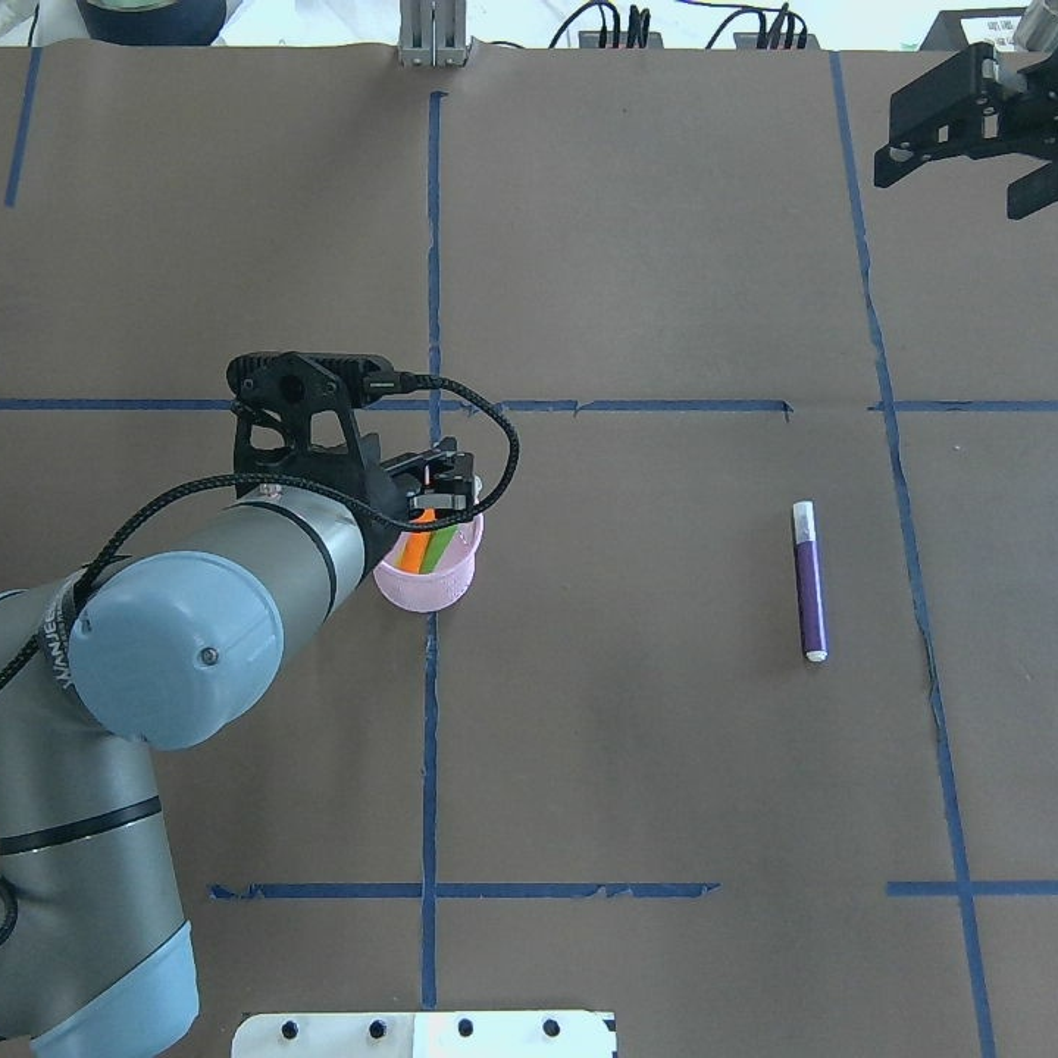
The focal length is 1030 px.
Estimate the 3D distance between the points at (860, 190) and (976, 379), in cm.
21.9
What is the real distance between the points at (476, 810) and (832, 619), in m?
0.325
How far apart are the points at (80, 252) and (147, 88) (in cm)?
20.1
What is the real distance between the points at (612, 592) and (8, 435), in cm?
53.2
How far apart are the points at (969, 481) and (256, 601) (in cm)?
69.2
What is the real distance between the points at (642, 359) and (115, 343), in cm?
47.2
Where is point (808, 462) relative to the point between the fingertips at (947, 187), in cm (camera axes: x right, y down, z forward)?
1.9, 14.1, 28.9
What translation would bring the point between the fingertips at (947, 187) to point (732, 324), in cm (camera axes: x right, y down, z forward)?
-3.5, 1.3, 33.4
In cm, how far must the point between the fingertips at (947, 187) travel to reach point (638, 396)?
34.0
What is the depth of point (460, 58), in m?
1.022
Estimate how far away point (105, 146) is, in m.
0.989
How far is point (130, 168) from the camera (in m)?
0.983
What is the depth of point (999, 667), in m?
0.819
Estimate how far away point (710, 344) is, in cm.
92.4
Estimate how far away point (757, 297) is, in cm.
93.8
